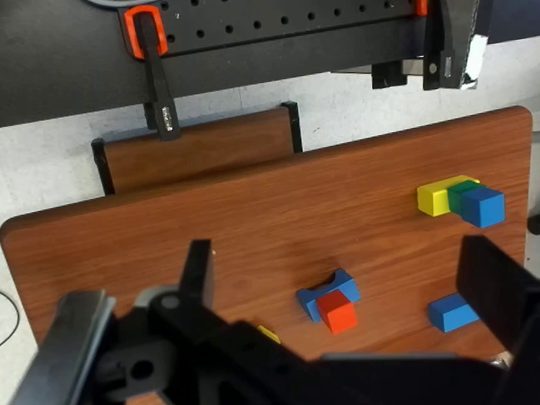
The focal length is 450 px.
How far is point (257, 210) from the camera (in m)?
0.479
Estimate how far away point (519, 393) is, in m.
0.075
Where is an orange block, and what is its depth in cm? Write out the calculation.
Location: (336, 309)
Edges: (329, 293), (345, 329)
Span in the image = sqrt((345 - 329)^2 + (329 - 293)^2) = 39 px
Real span ≈ 4.1 cm
Depth = focal length * real span / span in the image = 450 * 4.1 / 39 = 47.3 cm
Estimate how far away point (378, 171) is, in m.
0.509
